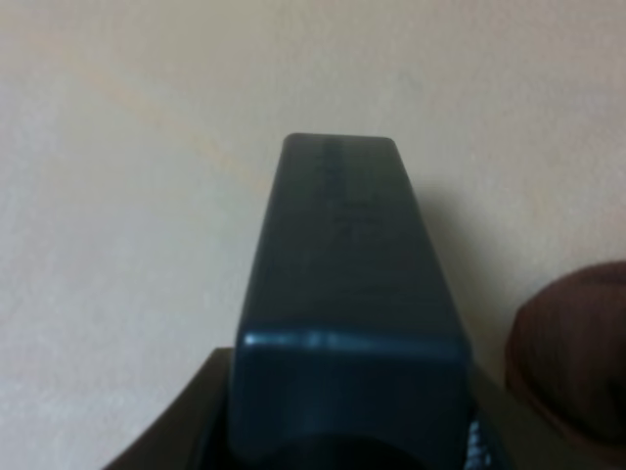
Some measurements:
Q: Estimate the true distance between the bottle at column 342, row 295 and point column 358, row 151. In centimeters, please.
A: 7.4 centimeters
Q: Estimate the distance from the camera to point column 358, row 151. In centimeters, please.
A: 16.0 centimeters
Q: Which of point column 240, row 26 and the bottle at column 342, row 295 is at the front, depth-wise?
A: the bottle at column 342, row 295
Q: Estimate the camera's range to point column 514, row 286. In centimeters, please.
A: 23.2 centimeters
Q: Give an estimate of the distance between point column 514, row 286 and point column 470, row 49. In centimeters, please.
A: 9.1 centimeters
Q: What's the distance from my viewpoint to point column 67, row 401, in centimeters?
A: 26.6 centimeters
Q: What's the z-distance of point column 269, row 114 from the camera, in centimeters?
A: 23.3 centimeters
